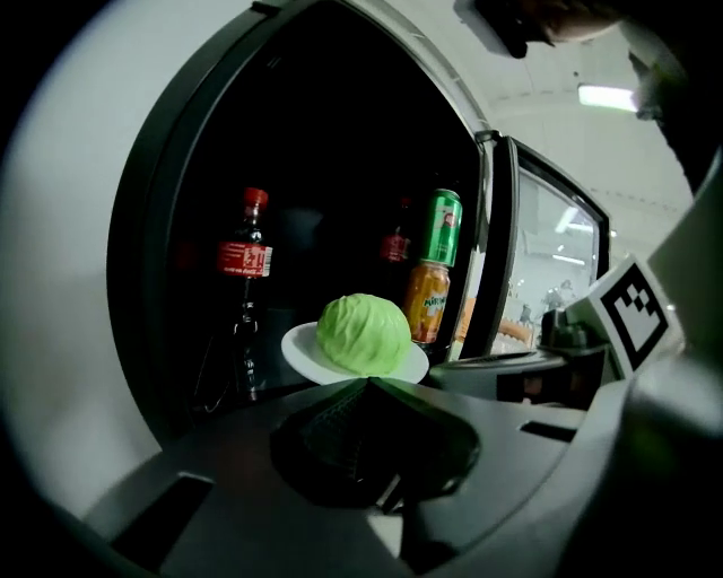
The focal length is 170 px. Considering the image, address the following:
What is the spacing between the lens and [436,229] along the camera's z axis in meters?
0.20

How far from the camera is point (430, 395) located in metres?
0.07

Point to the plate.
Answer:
[297, 348]

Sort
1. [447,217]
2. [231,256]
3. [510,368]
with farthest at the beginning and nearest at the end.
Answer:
[447,217] > [231,256] > [510,368]

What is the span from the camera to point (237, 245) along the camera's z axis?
13.5 cm

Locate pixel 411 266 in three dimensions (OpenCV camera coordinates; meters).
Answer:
(0.076, -0.036, 0.263)

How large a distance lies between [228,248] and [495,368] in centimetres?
23.6

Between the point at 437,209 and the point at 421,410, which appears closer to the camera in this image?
the point at 421,410

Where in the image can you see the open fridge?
[136,225]

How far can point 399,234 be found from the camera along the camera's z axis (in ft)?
0.86

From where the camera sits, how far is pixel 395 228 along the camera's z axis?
0.868 feet

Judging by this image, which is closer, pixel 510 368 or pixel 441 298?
pixel 510 368

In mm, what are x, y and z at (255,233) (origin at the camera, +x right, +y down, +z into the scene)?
(-108, -57, 150)

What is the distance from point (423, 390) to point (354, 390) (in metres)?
0.04

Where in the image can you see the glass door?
[543,261]

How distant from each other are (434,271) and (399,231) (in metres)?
0.09

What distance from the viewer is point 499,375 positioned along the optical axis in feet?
0.29

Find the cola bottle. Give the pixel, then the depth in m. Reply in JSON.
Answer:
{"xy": [244, 287], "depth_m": 0.149}

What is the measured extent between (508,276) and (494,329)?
0.08m

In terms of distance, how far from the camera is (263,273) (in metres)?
0.16

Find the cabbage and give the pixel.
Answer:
(363, 333)

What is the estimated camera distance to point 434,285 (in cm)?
21.3
